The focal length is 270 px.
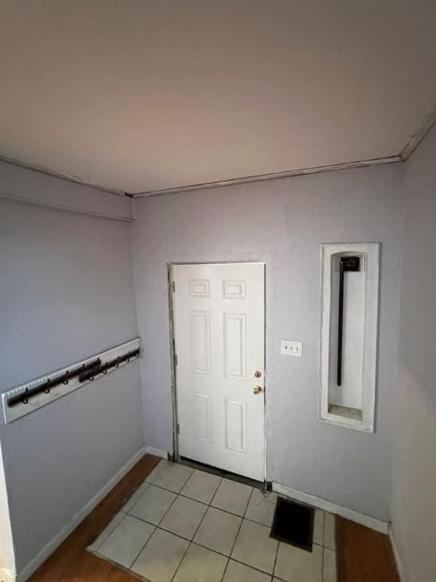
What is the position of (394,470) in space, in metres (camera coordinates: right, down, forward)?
(1.16, 1.17, 1.71)

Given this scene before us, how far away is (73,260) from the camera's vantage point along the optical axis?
1.96 m

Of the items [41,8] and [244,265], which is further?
[244,265]

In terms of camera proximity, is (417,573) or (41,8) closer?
(41,8)

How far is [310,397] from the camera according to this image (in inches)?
77.4

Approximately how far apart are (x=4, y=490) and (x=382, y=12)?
264 cm

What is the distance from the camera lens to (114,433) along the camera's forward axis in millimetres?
2356

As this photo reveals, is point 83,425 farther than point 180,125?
Yes

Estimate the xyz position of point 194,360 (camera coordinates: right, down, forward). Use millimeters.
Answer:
(-204, 624, 2399)

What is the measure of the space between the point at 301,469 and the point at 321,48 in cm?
250

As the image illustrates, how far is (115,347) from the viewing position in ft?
7.61

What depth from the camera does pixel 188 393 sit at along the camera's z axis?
2.47 meters

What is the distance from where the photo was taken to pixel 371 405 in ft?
5.85

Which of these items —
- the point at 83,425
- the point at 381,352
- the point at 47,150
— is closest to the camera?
the point at 47,150

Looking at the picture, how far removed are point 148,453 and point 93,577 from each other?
41.0 inches

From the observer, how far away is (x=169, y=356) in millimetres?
2476

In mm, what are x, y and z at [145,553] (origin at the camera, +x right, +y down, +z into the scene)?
(-471, 1716, 1785)

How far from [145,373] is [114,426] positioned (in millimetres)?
490

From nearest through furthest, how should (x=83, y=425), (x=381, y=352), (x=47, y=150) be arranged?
(x=47, y=150) → (x=381, y=352) → (x=83, y=425)

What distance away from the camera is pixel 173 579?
164cm

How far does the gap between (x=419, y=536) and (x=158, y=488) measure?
1.86 meters

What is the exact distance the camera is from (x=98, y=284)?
2163 millimetres

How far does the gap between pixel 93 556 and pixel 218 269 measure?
2111 mm
